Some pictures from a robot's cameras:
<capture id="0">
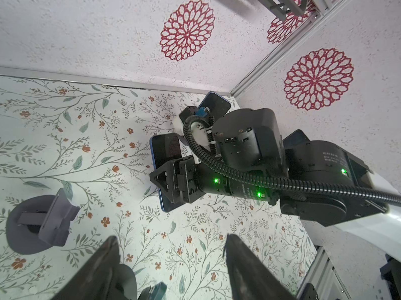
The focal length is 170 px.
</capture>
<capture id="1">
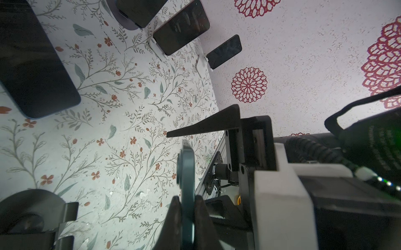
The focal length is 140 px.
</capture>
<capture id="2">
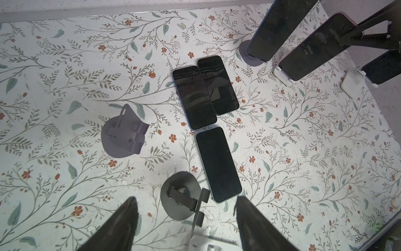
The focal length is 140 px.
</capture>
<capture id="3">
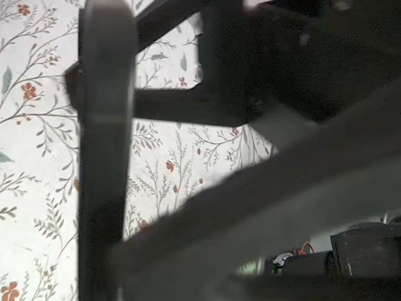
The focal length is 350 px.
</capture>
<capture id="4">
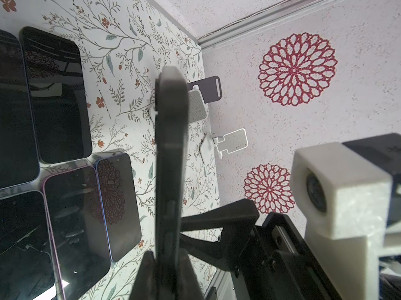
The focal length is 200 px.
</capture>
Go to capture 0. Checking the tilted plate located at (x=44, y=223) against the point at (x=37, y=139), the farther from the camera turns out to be the point at (x=37, y=139).
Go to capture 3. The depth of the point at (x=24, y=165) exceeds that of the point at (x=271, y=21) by 12.8 cm.
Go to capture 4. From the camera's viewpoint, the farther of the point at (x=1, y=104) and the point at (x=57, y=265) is the point at (x=57, y=265).
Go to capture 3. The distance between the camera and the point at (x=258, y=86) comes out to 15.5 cm.
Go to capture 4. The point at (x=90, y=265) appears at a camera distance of 24.3 cm.
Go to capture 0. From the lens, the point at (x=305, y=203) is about 19.7 cm away.
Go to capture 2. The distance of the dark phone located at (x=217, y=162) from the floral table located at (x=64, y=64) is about 38.4 cm.
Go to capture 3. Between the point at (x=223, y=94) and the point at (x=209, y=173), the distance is 30.7 cm.
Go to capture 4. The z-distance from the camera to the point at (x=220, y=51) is 77.0 cm.
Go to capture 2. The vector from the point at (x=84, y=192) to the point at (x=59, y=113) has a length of 15.2 cm.
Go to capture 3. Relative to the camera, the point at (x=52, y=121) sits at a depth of 30.7 cm.
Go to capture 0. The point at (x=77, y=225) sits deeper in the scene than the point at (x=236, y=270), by 19.0 cm.
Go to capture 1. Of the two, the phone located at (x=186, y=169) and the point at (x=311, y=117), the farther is the point at (x=311, y=117).
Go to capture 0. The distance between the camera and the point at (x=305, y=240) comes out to 72.4 cm.
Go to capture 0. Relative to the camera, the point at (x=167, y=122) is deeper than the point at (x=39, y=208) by 27.3 cm.
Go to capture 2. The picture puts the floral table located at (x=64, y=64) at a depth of 30.0 cm.
